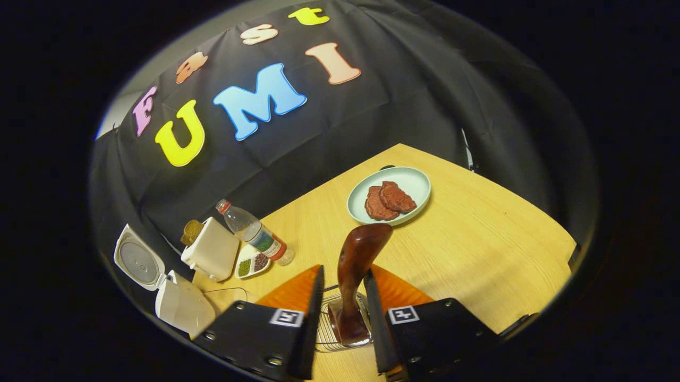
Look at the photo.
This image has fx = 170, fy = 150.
Please determine whether the point at (388,269) is closer to the camera than the point at (249,193). (Y/N) Answer: Y
Ranking the point at (360,242) and the point at (476,223) by distance from the camera, which comes out farther? Answer: the point at (476,223)
Please estimate how far the point at (388,269) lies from the point at (388,127). Answer: approx 63.0 cm
Looking at this photo, what's the depth of the point at (388,127)? Answer: The point at (388,127) sits about 65.5 cm away.
depth of the point at (355,194) Answer: Close to 43.8 cm.
Estimate the distance between the camera and the point at (372,219). Answer: 35.0 cm, roughly.
In three-dimensional space, how far apart are the point at (360,242) and the point at (355,194)? Answer: Close to 34.9 cm.
Length of the straight line joining the point at (249,193) and the point at (372,219)? Answer: Roughly 60.1 cm in a straight line.
